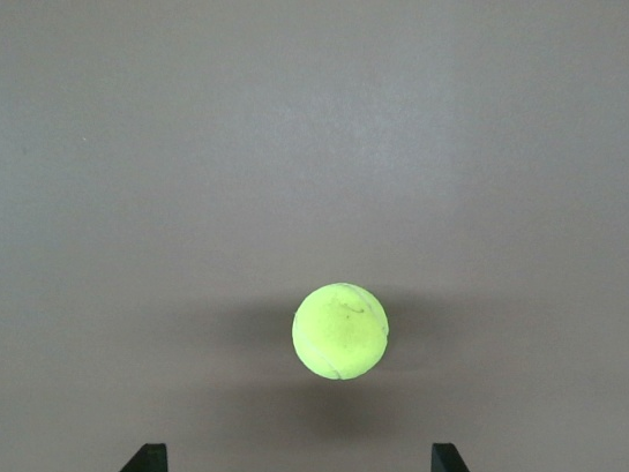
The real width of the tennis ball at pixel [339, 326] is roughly 6.5 centimeters.
